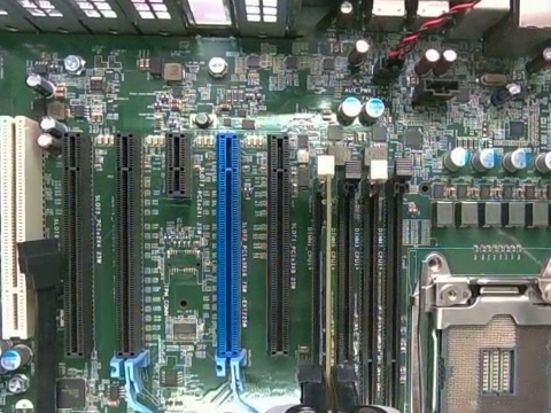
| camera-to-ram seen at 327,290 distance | 17.6 centimetres |
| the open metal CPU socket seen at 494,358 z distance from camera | 18.8 centimetres |
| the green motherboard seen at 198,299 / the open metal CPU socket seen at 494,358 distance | 13.1 centimetres |
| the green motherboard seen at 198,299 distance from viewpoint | 19.1 centimetres |
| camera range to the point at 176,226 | 19.2 centimetres |
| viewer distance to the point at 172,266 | 19.1 centimetres |
